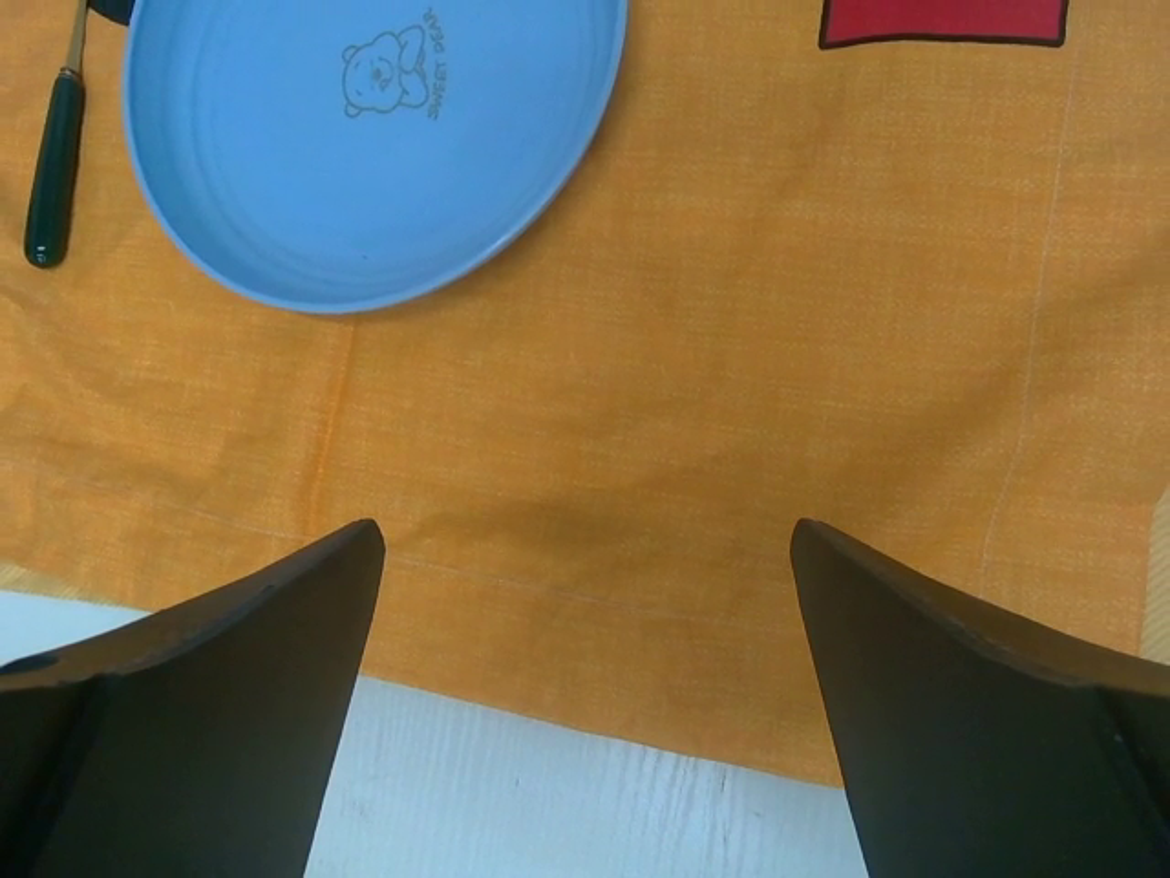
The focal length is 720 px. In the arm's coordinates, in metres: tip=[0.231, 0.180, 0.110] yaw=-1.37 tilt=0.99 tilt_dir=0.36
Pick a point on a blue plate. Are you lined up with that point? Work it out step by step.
Blue plate: pixel (339, 154)
Going straight down, the gripper lands at: (649, 524)
Offset right in the picture ≈ -0.120 m
Offset up in the picture ≈ 0.144 m
Picture right, in the arm's axes = (cos(yaw), sin(yaw)) = (cos(-1.37), sin(-1.37)) = (0.199, -0.980)
Picture up, in the arm's axes = (-sin(yaw), cos(yaw)) = (0.980, 0.199)
Move = offset right × picture right + offset up × picture up = -0.120 × (0.199, -0.980) + 0.144 × (0.980, 0.199) = (0.117, 0.146) m
New position = tip + move = (0.231, 0.180) + (0.117, 0.146) = (0.348, 0.326) m
Length of the move = √(0.117² + 0.146²) = 0.187 m
Lined up (within 0.02 m)? 0.187 ≥ 0.02, so no
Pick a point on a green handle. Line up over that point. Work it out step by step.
Green handle: pixel (50, 202)
Going straight down, the gripper lands at: (649, 524)
Offset right in the picture ≈ -0.257 m
Offset up in the picture ≈ 0.137 m
Picture right, in the arm's axes = (cos(yaw), sin(yaw)) = (cos(-1.37), sin(-1.37)) = (0.199, -0.980)
Picture up, in the arm's axes = (-sin(yaw), cos(yaw)) = (0.980, 0.199)
Move = offset right × picture right + offset up × picture up = -0.257 × (0.199, -0.980) + 0.137 × (0.980, 0.199) = (0.083, 0.279) m
New position = tip + move = (0.231, 0.180) + (0.083, 0.279) = (0.314, 0.459) m
Length of the move = √(0.083² + 0.279²) = 0.291 m
Lined up to begin with (within 0.02 m)? 0.291 ≥ 0.02, so no
